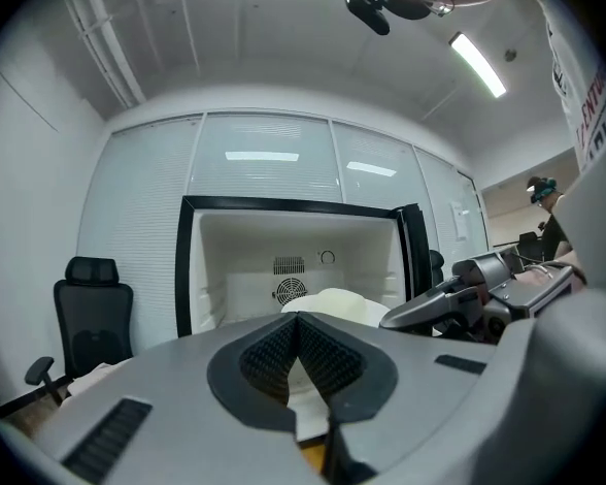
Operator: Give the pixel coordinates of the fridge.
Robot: 289,264
